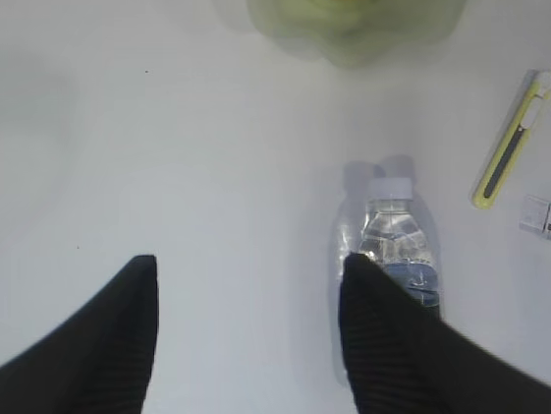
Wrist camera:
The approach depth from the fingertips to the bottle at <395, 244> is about 22.2 centimeters.
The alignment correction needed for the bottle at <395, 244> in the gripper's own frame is 11.3 centimeters to the right and 11.4 centimeters down.
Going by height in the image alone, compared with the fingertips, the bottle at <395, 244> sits higher.
